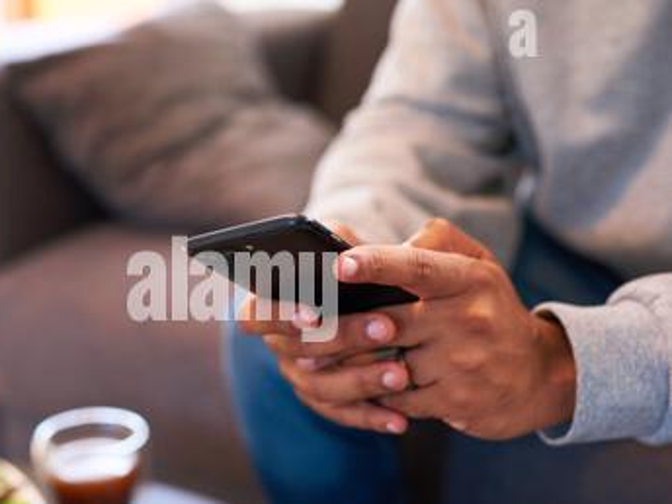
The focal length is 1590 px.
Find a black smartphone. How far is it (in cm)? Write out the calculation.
Pixel: (295, 245)
Edge pixels: (190, 237), (417, 299)
Size in the image = √((417 - 190)² + (299 - 237)²) = 235 px
Physical size ≈ 13.5 cm
Depth = focal length × physical size / size in the image = 1590 × 13.5 / 235 = 91.3 cm
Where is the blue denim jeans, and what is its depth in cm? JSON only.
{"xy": [356, 462], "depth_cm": 115.6}
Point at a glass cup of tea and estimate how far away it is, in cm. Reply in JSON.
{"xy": [90, 467], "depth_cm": 115.2}
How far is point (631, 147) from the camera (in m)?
1.165
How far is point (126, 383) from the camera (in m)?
1.485
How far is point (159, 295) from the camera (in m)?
1.454
